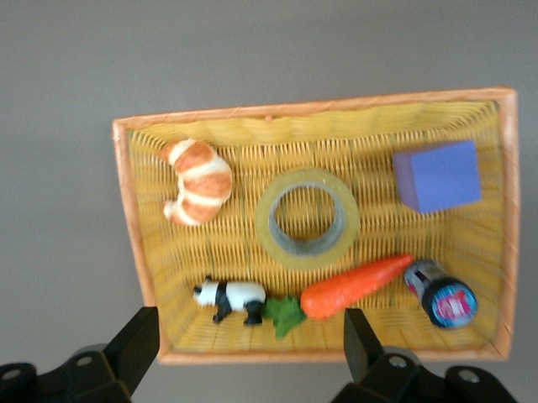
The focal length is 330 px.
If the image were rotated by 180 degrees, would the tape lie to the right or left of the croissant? Left
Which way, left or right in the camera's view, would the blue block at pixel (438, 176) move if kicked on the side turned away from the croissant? Left
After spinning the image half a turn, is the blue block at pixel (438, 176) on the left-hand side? Yes
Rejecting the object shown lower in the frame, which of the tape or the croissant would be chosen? The croissant
